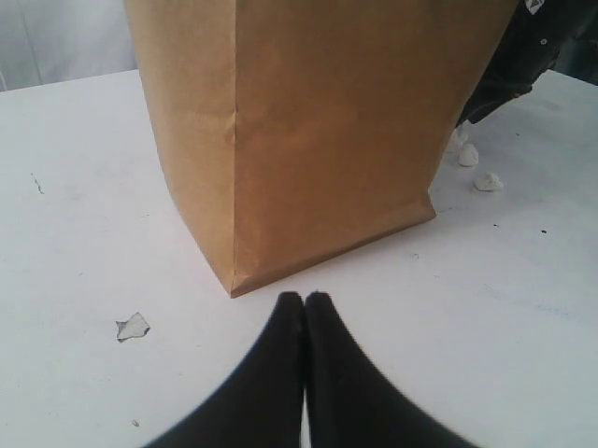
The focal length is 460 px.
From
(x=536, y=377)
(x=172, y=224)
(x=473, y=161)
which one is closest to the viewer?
(x=536, y=377)

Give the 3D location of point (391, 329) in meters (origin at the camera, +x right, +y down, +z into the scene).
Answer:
(0.065, 0.086, 0.315)

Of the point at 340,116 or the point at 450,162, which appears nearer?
the point at 340,116

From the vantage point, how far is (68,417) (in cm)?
25.3

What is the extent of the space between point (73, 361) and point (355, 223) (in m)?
0.213

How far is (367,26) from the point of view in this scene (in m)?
0.248

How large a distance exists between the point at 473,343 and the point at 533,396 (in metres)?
0.045

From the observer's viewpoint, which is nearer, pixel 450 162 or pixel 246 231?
pixel 246 231

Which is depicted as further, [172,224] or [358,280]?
[172,224]

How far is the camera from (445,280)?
0.356m

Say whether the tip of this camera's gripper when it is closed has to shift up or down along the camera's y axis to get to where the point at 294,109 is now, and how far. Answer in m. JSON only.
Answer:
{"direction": "up", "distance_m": 0.085}

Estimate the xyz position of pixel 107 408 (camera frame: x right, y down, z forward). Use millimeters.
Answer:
(-106, 114, 259)

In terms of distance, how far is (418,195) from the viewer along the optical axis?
0.383m

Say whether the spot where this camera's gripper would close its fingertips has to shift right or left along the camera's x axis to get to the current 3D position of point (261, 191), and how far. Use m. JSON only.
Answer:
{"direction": "left", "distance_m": 0.025}

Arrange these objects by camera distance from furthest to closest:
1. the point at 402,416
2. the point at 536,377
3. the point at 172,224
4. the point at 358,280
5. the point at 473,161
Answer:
the point at 473,161 > the point at 172,224 > the point at 358,280 > the point at 536,377 > the point at 402,416

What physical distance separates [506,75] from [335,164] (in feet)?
0.613

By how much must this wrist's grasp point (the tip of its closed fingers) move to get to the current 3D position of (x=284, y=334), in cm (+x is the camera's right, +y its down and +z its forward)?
(-0.4, -0.5, -2.7)

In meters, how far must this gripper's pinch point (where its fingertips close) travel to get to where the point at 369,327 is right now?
0.209

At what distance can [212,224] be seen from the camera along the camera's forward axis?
0.325 meters

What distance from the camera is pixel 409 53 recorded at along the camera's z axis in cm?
27.6

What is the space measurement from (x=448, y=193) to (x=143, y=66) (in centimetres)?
30.7

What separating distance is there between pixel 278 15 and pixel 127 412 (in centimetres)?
22.6

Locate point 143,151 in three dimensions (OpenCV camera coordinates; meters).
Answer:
(-0.167, -0.056, 0.501)

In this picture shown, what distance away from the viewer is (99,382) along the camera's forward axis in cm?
27.2

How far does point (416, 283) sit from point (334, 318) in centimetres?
27.0

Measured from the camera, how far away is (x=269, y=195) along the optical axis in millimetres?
295

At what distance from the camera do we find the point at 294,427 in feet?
0.207
